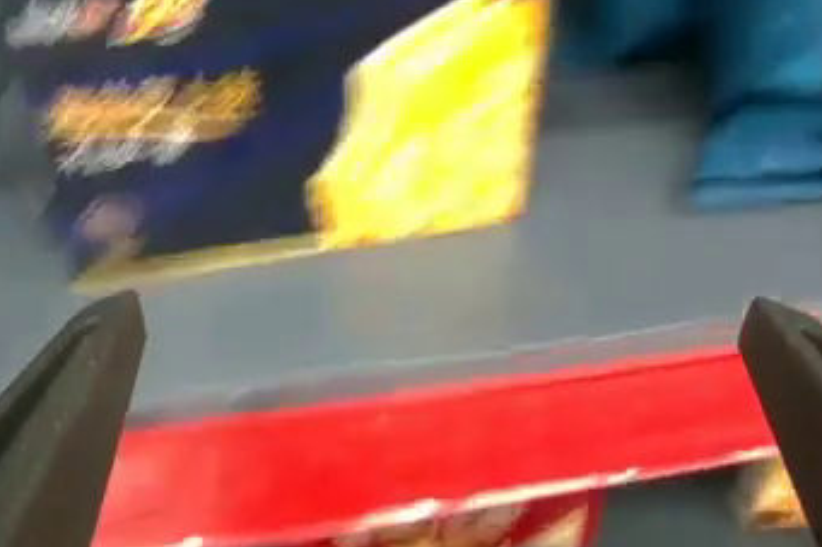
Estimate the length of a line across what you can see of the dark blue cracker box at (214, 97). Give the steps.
Real span ≈ 17.1 cm
Endpoints: (27, 97), (538, 97)
Span in pixels = 538 − 27 = 511 px
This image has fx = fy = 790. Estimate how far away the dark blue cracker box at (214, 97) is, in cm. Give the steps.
Depth = focal length × real span / span in pixels = 790 × 17.1 / 511 = 26.4 cm
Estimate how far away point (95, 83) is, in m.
0.245
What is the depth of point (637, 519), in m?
0.698
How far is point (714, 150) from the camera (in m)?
0.320
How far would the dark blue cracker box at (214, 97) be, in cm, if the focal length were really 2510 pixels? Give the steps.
Depth = focal length × real span / span in pixels = 2510 × 17.1 / 511 = 84.0 cm
